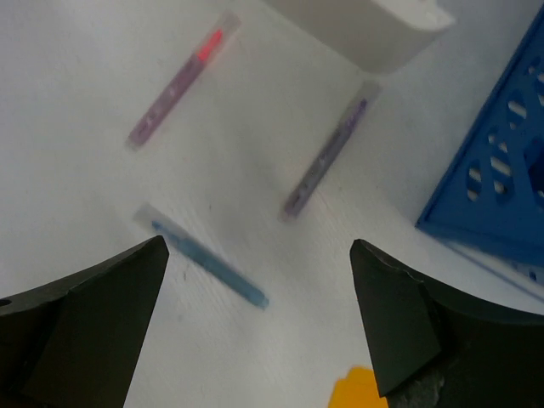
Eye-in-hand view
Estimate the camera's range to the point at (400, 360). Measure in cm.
9.5 centimetres.
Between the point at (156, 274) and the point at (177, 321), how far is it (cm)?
13.7 centimetres.
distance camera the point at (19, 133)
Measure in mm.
248 millimetres.
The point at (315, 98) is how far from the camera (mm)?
248 millimetres.
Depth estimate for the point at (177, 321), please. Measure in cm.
26.0 centimetres.
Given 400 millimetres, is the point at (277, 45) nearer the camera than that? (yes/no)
Yes.
